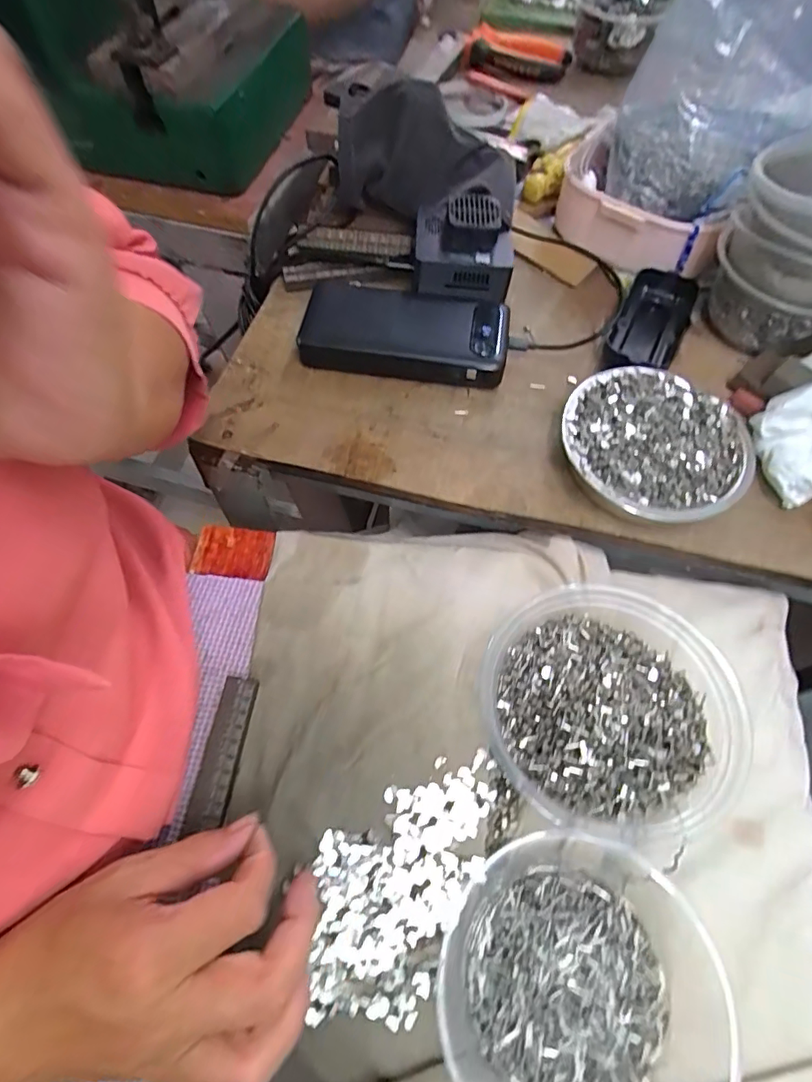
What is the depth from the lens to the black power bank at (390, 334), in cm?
40.9
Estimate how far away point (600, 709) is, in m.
0.276
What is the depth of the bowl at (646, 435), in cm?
36.0
